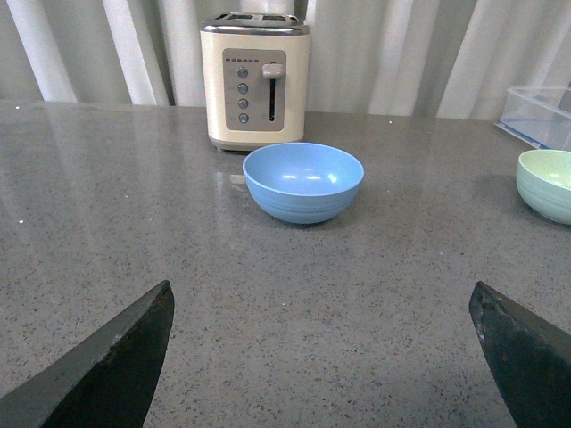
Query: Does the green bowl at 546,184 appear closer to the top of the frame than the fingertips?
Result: Yes.
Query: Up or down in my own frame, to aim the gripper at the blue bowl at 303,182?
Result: In the end effector's frame, pointing straight at the blue bowl at 303,182 requires the gripper to move down.
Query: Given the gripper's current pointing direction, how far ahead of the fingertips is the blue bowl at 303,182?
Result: The blue bowl at 303,182 lies ahead of the gripper tips, along the gripper axis, by 364 millimetres.
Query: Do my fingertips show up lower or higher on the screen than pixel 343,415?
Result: The fingertips are higher in the photo.
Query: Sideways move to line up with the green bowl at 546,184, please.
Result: Taken left-right from the claw, the green bowl at 546,184 is located 295 millimetres to the right.
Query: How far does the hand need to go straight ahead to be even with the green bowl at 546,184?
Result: Looking down the gripper's axis, the fingertips are behind the green bowl at 546,184 by 297 millimetres.
